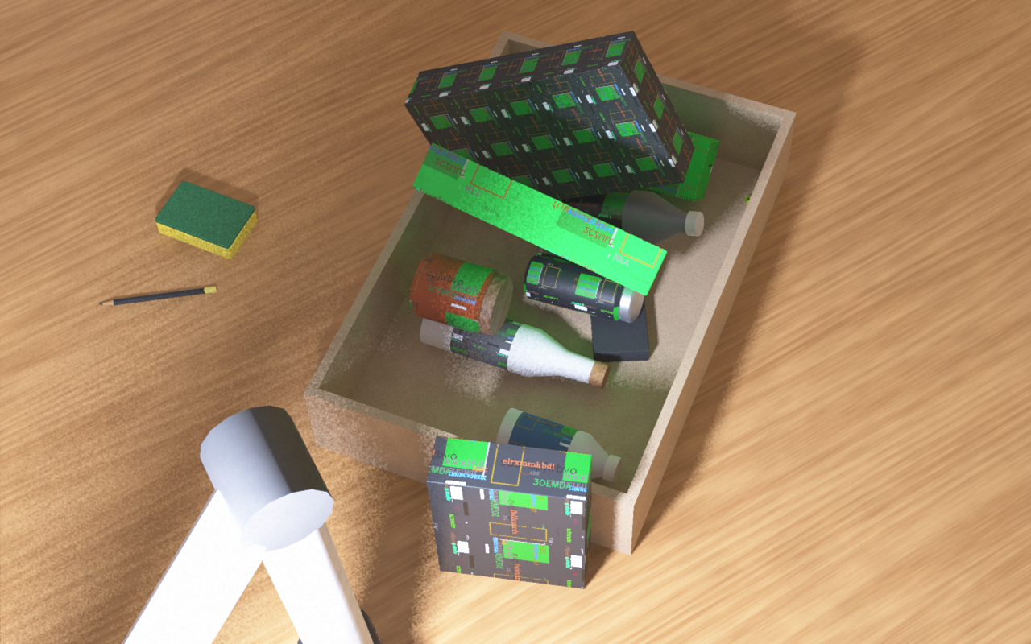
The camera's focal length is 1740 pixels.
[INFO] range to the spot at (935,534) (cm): 199
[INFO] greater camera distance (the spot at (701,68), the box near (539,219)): spot at (701,68)
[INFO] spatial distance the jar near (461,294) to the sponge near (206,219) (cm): 41
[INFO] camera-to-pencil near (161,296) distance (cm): 220
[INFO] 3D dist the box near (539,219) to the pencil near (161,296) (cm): 57
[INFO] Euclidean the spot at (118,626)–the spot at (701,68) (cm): 108
